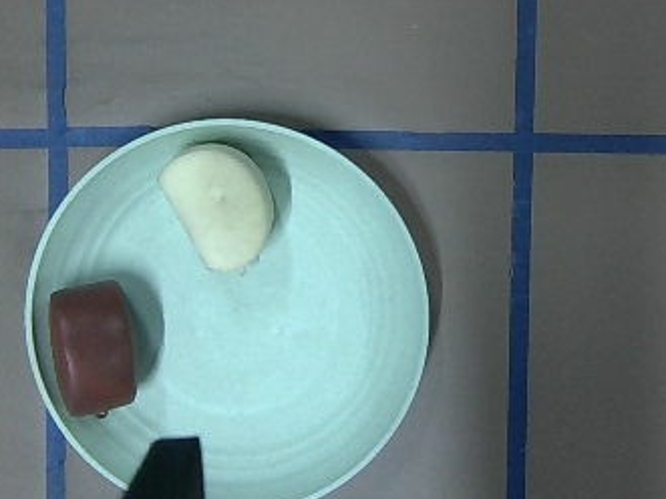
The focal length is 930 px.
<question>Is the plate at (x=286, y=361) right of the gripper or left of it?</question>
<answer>left</answer>
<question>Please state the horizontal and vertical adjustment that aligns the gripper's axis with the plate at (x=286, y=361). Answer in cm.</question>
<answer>7.7 to the left, 9.9 down</answer>
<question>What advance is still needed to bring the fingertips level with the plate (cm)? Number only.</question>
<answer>31.4</answer>
